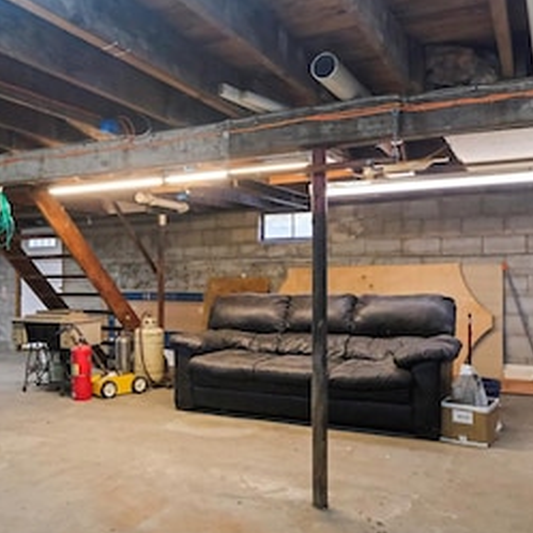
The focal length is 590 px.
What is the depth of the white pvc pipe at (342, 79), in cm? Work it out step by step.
Opposite edges: (317, 53), (359, 98)
Actual size ≈ 27.8 cm
Apparent size = √((359 - 317)² + (98 - 53)²) = 62 px
Depth = focal length · actual size / apparent size = 590 · 27.8 / 62 = 264.5 cm
